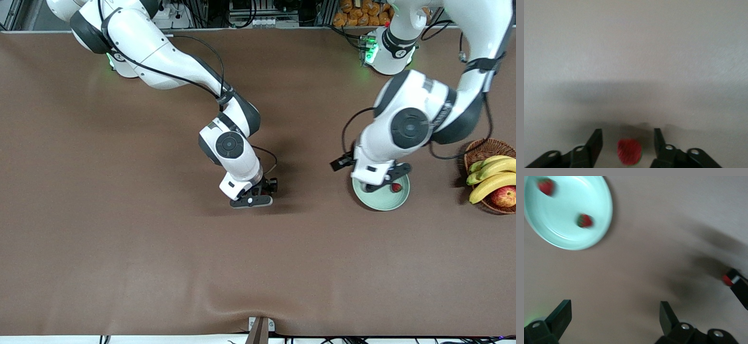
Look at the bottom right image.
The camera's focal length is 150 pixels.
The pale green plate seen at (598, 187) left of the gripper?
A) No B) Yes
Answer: B) Yes
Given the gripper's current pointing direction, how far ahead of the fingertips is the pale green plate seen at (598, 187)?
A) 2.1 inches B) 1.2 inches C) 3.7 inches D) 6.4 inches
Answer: D) 6.4 inches
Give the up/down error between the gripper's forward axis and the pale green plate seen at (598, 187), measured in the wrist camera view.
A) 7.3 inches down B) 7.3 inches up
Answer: B) 7.3 inches up
